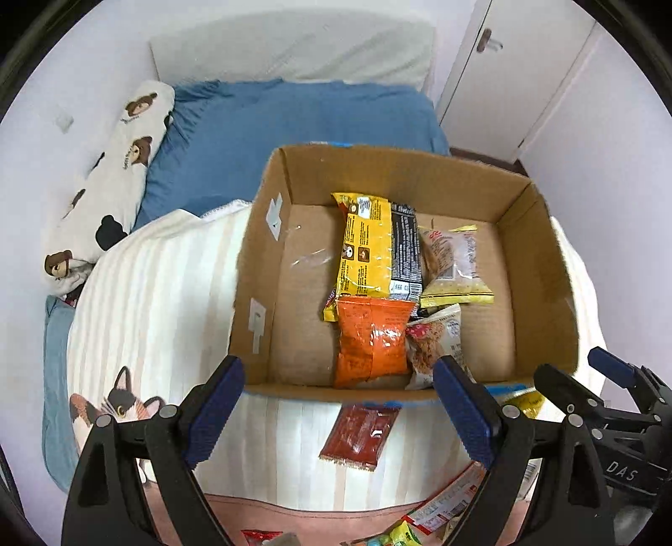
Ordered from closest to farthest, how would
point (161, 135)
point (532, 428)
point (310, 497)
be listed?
point (532, 428), point (310, 497), point (161, 135)

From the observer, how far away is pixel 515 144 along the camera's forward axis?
1438 mm

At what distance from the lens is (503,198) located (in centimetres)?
28.5

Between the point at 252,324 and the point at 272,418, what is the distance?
0.366 ft

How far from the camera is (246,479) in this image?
21.9cm

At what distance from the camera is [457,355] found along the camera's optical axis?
9.51 inches

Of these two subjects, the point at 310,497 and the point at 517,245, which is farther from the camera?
the point at 517,245

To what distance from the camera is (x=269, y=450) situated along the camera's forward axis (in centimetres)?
23.3

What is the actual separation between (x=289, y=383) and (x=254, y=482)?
13.3 centimetres

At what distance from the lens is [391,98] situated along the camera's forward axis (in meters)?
0.970

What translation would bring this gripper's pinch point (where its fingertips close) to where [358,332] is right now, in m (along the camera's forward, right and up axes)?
(0.116, 0.021, -0.012)

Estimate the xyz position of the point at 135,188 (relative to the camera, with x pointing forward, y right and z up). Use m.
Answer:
(0.662, -0.712, 0.337)

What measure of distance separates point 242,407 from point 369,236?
0.236 meters

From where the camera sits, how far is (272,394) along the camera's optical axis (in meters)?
0.169

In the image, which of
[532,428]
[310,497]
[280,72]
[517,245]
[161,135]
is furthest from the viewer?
[280,72]

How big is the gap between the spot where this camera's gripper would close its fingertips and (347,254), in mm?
156

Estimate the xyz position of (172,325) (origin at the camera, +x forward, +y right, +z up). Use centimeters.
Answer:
(25.6, -19.2, -4.9)

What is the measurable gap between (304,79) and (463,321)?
1364 millimetres

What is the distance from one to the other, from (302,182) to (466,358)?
293 mm

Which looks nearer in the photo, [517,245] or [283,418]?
[283,418]

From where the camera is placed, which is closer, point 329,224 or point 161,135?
point 329,224

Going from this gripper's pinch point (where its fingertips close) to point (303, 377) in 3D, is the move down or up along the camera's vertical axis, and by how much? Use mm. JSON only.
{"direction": "down", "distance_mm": 67}

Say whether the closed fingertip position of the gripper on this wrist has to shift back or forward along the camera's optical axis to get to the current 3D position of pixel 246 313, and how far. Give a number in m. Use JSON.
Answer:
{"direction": "forward", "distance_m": 0.082}

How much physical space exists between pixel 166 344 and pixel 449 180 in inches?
15.41

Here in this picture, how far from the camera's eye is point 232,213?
324 mm

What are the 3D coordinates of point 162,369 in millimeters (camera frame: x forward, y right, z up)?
(239, -202, -99)

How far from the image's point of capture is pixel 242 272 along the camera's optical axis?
0.207m
